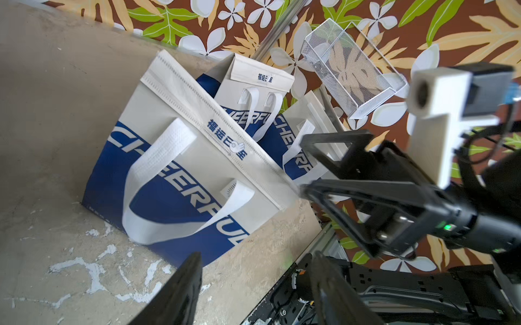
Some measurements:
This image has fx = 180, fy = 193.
Where along the depth axis is the white handle strap @ 279,97, counting from the camera?
39.8 cm from the camera.
Width of the bag @ 185,184 greater than 30 cm? Reply YES or NO.
NO
